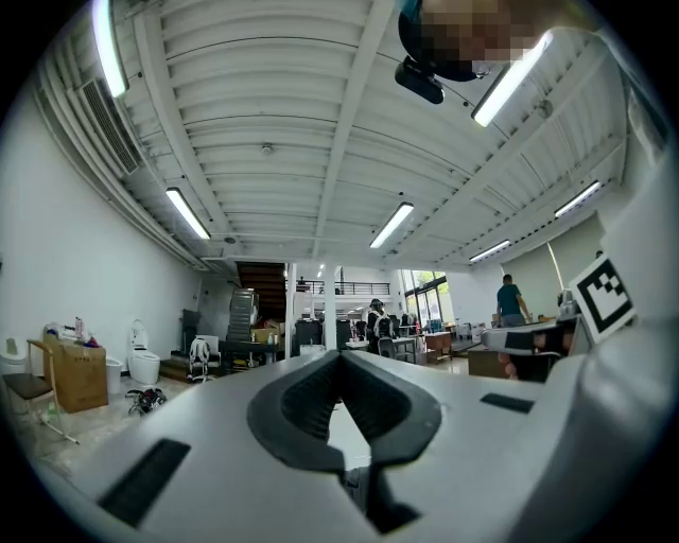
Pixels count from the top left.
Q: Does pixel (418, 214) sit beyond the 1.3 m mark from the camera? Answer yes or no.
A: yes
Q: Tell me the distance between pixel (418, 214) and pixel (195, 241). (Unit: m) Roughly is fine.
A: 4.63 m
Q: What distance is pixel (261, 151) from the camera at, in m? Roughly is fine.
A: 1.45 m
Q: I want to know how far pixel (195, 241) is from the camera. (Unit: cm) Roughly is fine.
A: 283 cm
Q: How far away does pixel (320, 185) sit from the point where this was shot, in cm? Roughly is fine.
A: 202 cm
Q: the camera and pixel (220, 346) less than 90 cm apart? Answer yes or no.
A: no
